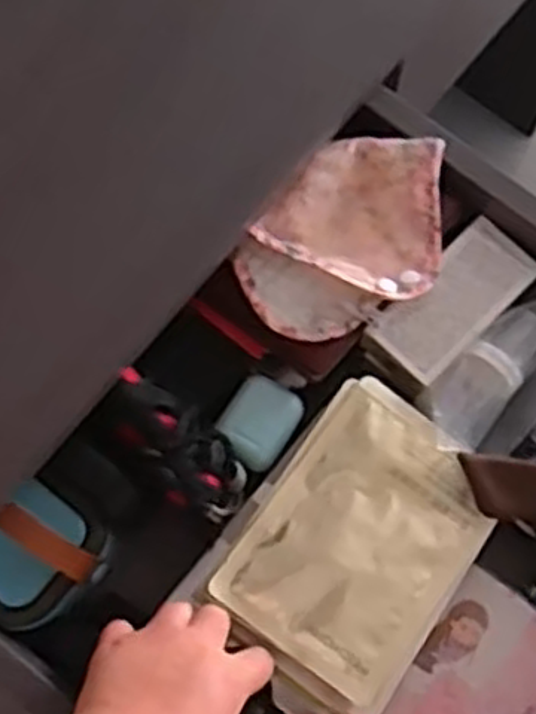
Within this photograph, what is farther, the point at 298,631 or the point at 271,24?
the point at 271,24

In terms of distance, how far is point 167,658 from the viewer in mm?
515

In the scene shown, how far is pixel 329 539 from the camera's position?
0.59 metres

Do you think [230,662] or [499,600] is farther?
[499,600]

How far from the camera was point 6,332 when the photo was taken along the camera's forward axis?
56.9 centimetres

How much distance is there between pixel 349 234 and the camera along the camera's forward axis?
2.074 feet

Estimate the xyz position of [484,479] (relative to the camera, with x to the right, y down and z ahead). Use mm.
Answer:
(126, 71, 573)

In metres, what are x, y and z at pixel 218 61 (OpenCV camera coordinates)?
(-0.031, -0.184, 0.632)

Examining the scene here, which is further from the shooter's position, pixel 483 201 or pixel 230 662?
pixel 483 201

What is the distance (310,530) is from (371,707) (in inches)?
4.24

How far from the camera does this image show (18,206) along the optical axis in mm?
598

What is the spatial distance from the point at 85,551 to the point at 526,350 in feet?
0.96

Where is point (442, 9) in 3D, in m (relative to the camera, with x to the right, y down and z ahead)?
(0.115, -0.227, 0.660)

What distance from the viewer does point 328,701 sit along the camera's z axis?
577mm

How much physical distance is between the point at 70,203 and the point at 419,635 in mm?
329

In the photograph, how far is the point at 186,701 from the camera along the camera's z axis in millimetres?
505

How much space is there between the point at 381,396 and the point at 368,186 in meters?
0.14

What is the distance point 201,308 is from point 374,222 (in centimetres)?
12.3

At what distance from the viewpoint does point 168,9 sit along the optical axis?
0.64m

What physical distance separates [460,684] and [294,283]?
268mm

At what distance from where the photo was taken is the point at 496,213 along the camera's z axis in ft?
2.12
